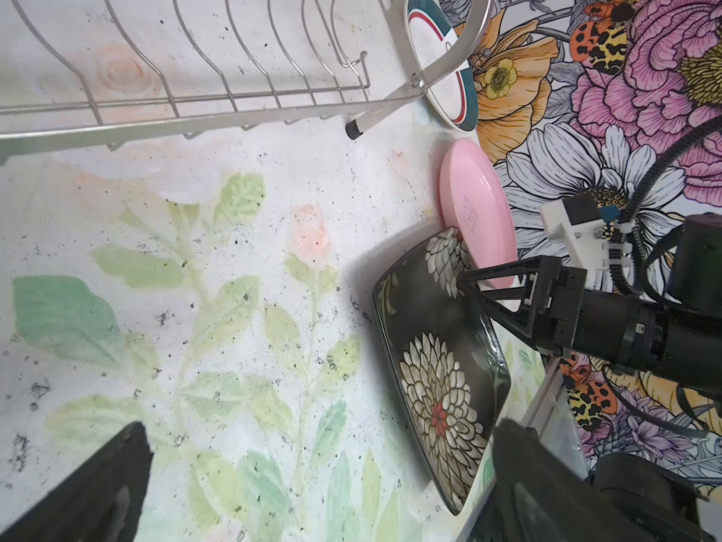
camera depth of the spot at [330, 474]: 9.7 inches
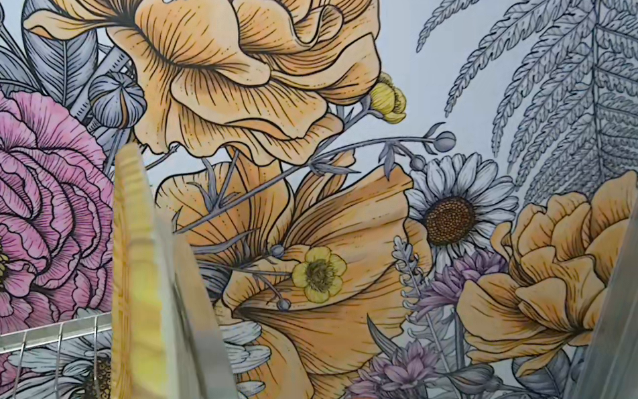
camera depth of the spot at [61, 32]: 13.3 inches
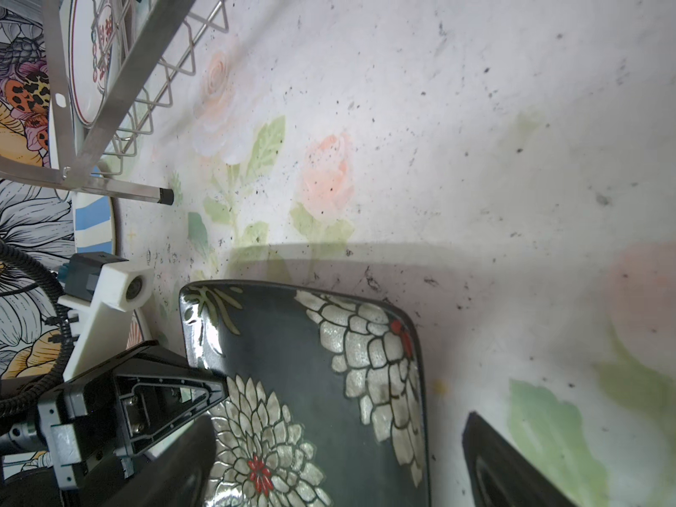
camera depth of the spot at [28, 150]: 21.7 inches
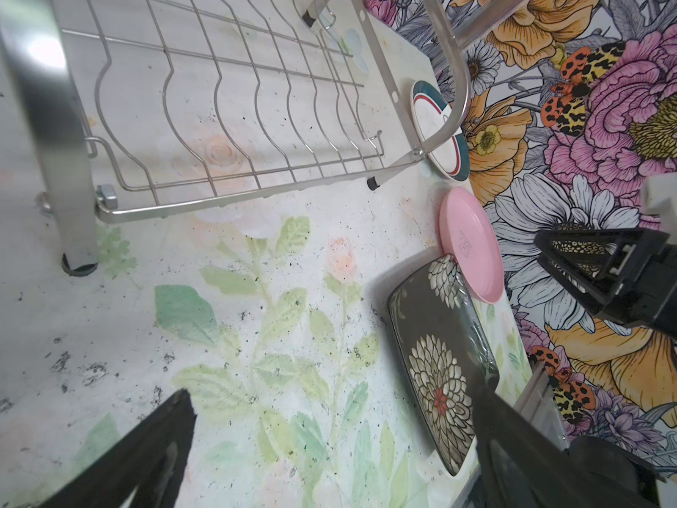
camera depth of the spot at [137, 124]: 8.1 inches
